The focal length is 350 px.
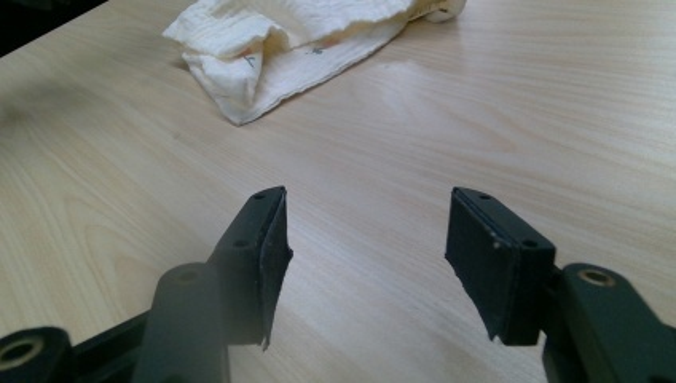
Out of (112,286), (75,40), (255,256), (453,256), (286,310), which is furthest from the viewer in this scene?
(75,40)

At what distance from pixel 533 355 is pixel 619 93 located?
0.156 meters

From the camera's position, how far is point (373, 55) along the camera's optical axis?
0.872 feet

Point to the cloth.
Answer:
(279, 48)

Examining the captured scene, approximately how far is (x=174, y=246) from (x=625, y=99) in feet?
0.840

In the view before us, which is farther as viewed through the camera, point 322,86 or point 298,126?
point 322,86

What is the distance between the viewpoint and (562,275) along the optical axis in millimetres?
67

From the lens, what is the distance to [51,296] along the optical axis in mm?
183

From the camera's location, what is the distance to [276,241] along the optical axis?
0.087m

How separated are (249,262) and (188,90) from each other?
0.875ft

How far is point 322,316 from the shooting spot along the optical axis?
5.75 inches

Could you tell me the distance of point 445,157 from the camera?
0.186 m

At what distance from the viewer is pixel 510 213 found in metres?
0.082

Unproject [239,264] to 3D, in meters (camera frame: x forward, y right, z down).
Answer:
(0.069, -0.019, 0.015)

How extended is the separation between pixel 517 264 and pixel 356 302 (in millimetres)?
90

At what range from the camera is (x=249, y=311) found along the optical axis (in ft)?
0.235

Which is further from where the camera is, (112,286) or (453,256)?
(112,286)

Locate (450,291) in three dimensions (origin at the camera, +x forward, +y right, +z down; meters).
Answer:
(0.142, 0.046, 0.041)
